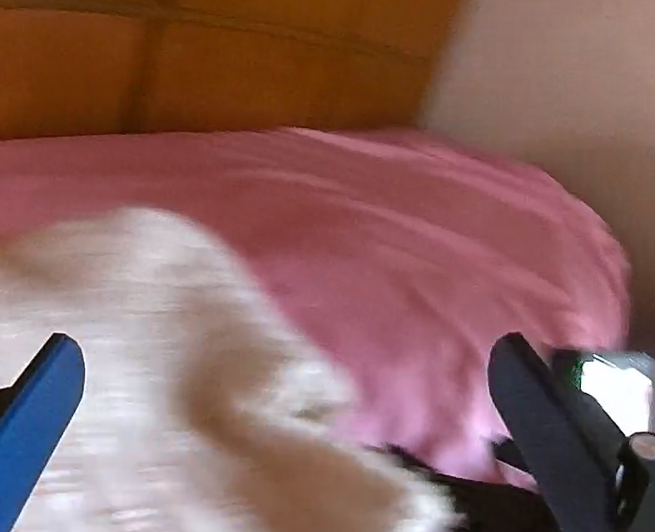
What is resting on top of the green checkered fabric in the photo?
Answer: The large fabric is plain pink rather than green and checkered, and a cream-coloured cloth lies on it.
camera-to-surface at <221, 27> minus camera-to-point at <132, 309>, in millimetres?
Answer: It's 431 millimetres deeper.
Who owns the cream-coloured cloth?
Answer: The photo cannot show its owner.
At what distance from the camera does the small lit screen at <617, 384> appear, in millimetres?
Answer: Somewhere near 214 millimetres.
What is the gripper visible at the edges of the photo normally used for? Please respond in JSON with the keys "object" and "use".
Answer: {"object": "gripper", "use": "grasping and holding objects"}
